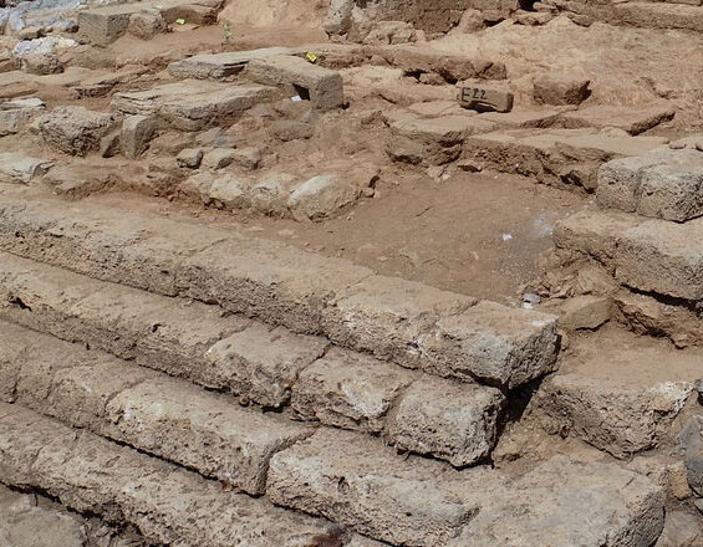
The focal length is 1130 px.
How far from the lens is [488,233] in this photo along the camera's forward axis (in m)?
6.34

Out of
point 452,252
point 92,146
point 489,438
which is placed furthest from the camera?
point 92,146

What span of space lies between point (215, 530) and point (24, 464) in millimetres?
1141

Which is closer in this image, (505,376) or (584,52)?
(505,376)

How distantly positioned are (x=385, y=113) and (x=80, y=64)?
361 centimetres

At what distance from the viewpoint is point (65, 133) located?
797cm

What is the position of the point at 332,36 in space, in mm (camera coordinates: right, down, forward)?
(-174, -2178, 10391)

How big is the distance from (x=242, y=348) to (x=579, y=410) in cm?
161

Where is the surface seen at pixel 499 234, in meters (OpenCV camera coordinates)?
(0.83, -0.22, 6.30)

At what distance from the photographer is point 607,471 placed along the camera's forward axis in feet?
14.7

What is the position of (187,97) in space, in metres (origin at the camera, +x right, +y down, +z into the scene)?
(-1.18, -1.28, 8.39)

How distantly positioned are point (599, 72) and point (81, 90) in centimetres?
410

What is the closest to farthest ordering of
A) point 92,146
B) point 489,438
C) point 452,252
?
point 489,438 < point 452,252 < point 92,146

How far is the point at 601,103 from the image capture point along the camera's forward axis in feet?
26.8

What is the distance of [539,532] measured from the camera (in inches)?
163

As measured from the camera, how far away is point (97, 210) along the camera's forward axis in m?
6.88

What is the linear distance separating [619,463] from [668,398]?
1.11 feet

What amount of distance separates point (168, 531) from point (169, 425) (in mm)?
477

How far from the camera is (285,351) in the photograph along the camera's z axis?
5370 millimetres

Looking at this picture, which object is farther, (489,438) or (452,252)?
(452,252)

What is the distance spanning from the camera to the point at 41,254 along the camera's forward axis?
673 centimetres

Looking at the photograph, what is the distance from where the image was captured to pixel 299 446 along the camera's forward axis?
5.00 meters

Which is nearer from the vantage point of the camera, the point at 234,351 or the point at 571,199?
the point at 234,351
